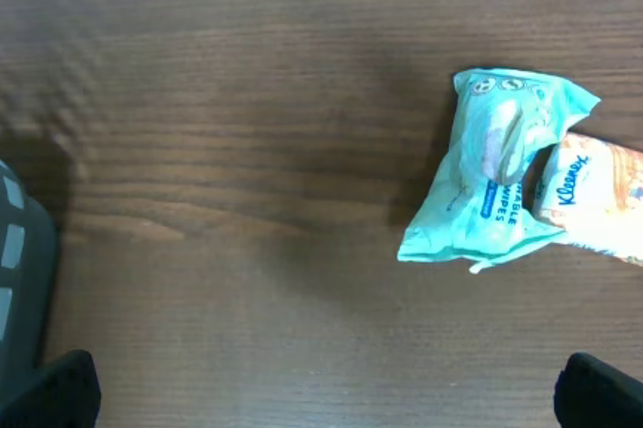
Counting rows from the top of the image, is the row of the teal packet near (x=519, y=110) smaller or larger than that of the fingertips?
Smaller
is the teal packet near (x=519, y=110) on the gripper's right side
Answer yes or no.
Yes
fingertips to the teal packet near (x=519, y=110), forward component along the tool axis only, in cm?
16.7
